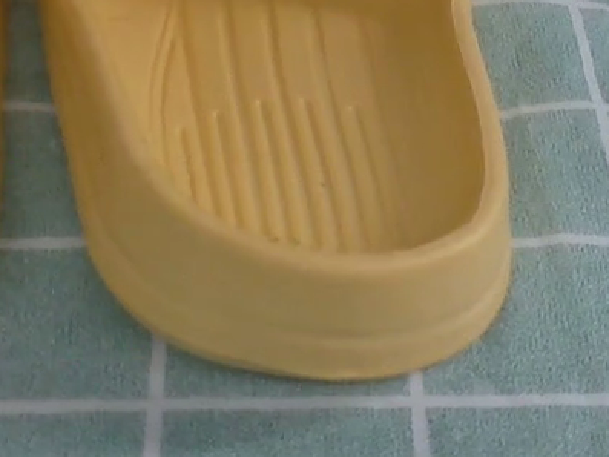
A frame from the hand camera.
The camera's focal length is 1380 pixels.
Depth check: is point (439,264) in front of point (230,128) from the camera's point of view? Reply YES or NO. YES.
Quick sanity check: point (574,89) more than 10 cm out from the camera? Reply YES or NO. YES.
Not the pixel distance, the real one: how far is point (439,264) from point (65,307)? Give it in centimetres. No need to be exact. Approx. 7 cm.
